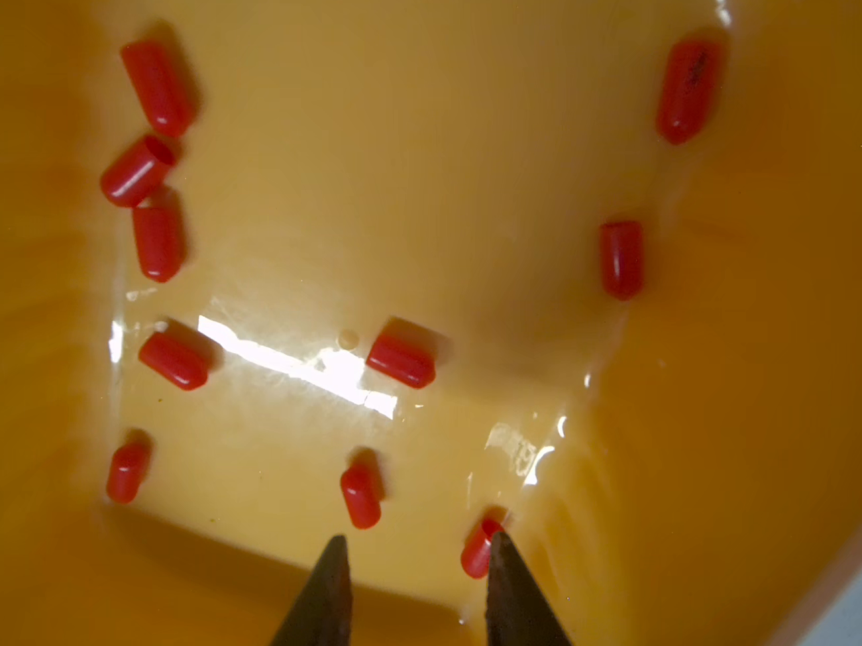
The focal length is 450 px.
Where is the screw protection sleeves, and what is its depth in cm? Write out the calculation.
Location: (401, 363)
Edge pixels: (371, 346), (435, 376)
Size in pixels = √((435 - 371)² + (376 - 346)²) = 71 px
True size ≈ 1.9 cm
Depth = focal length · true size / size in pixels = 450 · 1.9 / 71 = 12.0 cm
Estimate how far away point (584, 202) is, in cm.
11.0
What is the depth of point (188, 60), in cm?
10.3
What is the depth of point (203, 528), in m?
0.150
